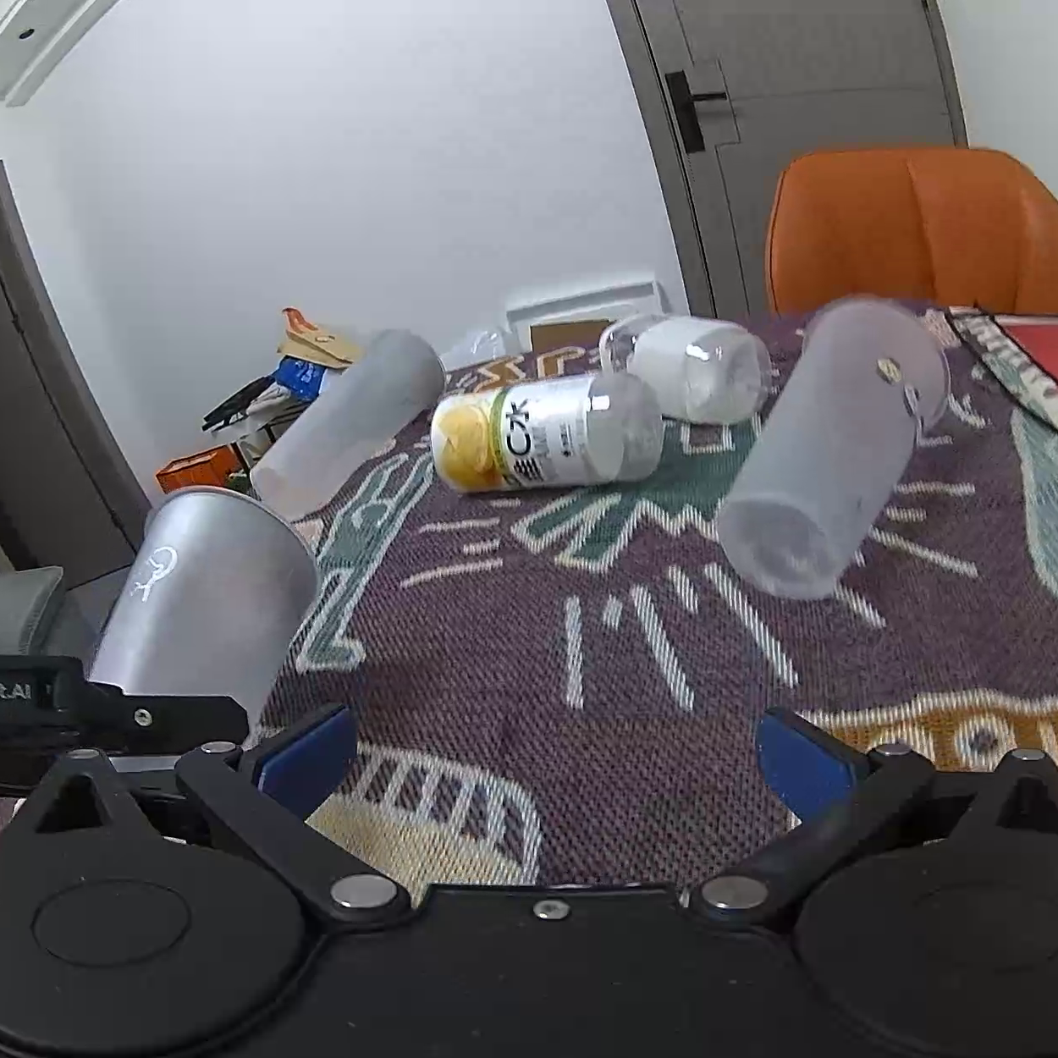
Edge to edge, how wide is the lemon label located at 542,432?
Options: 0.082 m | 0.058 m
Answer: 0.058 m
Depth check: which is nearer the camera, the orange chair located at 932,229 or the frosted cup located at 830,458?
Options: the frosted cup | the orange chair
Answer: the frosted cup
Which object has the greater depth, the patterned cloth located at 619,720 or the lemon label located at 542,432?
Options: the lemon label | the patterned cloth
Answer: the lemon label
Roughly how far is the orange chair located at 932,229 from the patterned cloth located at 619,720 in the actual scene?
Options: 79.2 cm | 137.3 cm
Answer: 79.2 cm
